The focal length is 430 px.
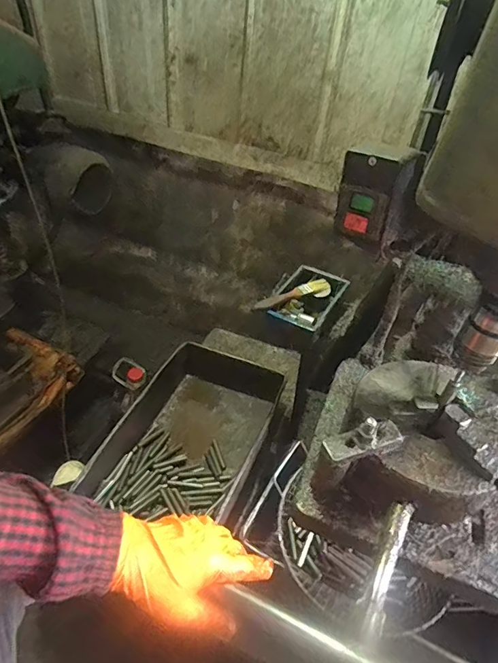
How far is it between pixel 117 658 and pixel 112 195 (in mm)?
1593

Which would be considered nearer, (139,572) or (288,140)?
(139,572)

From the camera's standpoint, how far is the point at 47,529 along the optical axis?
39.2 cm

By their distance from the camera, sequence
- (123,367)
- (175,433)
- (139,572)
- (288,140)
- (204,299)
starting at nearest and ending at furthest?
(139,572) < (175,433) < (288,140) < (123,367) < (204,299)

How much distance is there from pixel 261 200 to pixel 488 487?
1211 millimetres

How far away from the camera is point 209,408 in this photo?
1.085m

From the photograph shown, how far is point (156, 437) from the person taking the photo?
99.9 cm

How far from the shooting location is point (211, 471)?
3.115 feet

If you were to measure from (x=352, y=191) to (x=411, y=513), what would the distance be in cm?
35.9

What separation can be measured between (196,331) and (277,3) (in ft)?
4.413

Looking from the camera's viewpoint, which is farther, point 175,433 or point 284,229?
point 284,229

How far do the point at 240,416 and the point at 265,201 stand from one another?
78.5 cm

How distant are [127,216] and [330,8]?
45.60 inches

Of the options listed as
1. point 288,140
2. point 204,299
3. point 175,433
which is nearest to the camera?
point 175,433

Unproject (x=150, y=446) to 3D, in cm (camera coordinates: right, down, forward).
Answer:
(-22.5, 26.2, 97.7)

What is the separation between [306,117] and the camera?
4.007 ft

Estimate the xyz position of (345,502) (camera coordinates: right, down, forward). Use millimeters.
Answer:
(117, 207, 520)

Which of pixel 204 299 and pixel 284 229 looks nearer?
pixel 284 229

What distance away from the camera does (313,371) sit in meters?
1.177

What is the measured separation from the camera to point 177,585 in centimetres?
42.3

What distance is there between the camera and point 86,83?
1454 mm

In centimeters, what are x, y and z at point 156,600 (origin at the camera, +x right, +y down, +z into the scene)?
(-9.0, 26.1, 41.6)

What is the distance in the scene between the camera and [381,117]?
1.174 meters
